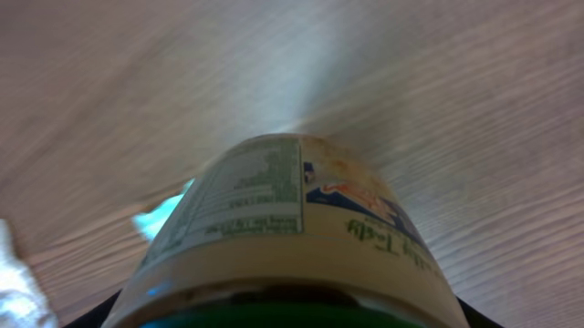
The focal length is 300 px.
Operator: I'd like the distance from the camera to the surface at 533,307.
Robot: The camera is 28.7 cm from the surface at 533,307.
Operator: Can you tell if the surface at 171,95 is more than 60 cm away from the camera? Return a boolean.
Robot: false
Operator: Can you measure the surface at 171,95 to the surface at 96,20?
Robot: ~9.3 cm
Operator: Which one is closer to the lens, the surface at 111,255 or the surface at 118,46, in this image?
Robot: The surface at 118,46 is nearer the lens.
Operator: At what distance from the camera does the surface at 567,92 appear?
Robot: 24.3 cm.
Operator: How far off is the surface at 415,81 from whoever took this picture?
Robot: About 25.2 cm from the camera.
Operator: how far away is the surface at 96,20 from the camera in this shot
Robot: Approximately 26.5 cm.
